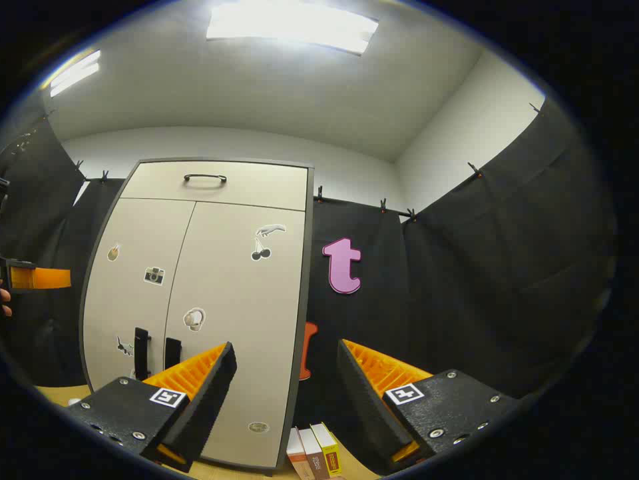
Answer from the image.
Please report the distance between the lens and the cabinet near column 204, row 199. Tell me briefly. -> Measured from the camera, the cabinet near column 204, row 199 is 45.2 cm away.
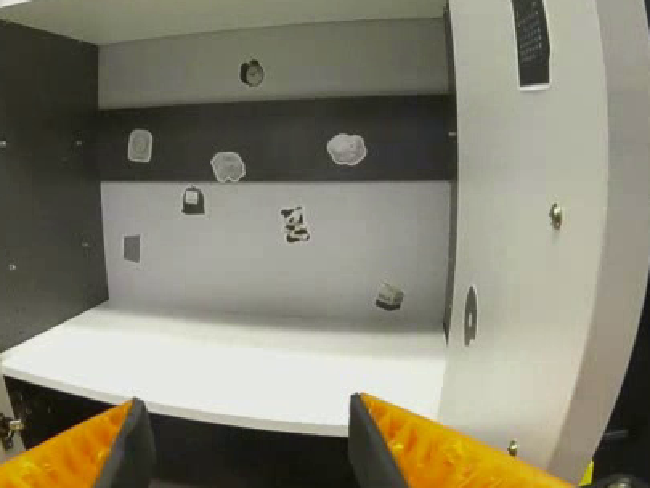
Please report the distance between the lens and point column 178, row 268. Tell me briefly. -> Measured from the camera, point column 178, row 268 is 74.5 cm away.
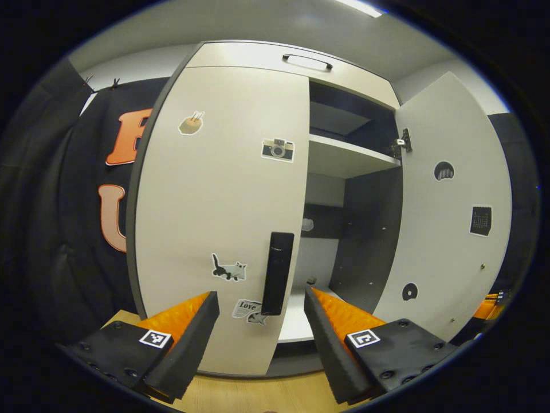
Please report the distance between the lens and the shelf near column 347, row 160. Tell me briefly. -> Measured from the camera, the shelf near column 347, row 160 is 38.3 cm away.
